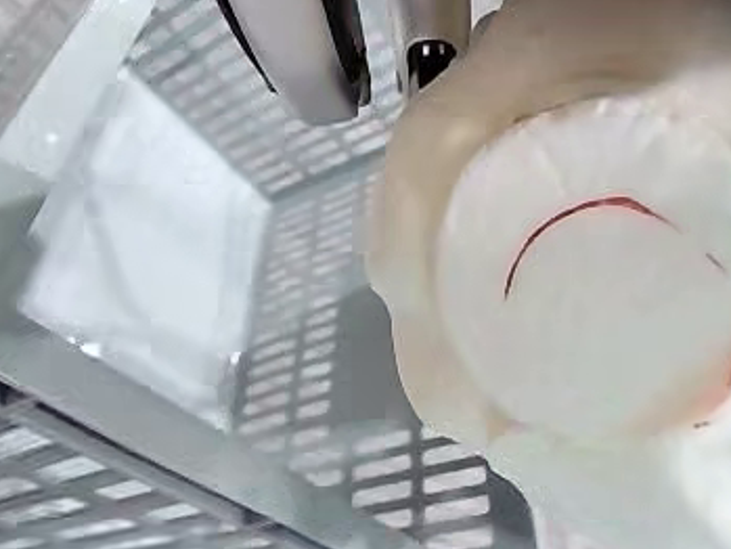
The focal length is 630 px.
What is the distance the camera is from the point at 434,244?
0.310 feet

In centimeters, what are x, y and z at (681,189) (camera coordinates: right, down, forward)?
(3.8, -1.0, 7.0)

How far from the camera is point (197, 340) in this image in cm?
48.9

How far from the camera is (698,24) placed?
0.07 metres

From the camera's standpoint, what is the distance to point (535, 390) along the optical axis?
9.4cm

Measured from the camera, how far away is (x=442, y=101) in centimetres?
9.3

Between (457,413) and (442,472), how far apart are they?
290mm

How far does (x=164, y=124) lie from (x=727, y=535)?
1.628 feet

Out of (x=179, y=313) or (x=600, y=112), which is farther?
(x=179, y=313)

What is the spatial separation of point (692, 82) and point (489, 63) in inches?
1.18

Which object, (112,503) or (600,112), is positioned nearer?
(600,112)

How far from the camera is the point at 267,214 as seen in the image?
0.56m

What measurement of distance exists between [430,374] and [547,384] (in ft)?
0.07

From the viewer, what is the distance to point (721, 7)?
0.07 metres

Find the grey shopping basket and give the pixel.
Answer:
(91, 409)

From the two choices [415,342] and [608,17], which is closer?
[608,17]

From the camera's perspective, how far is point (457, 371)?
10.1 centimetres

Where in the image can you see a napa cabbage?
(654, 304)

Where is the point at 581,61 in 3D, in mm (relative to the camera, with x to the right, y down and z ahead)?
(29, -29, 81)
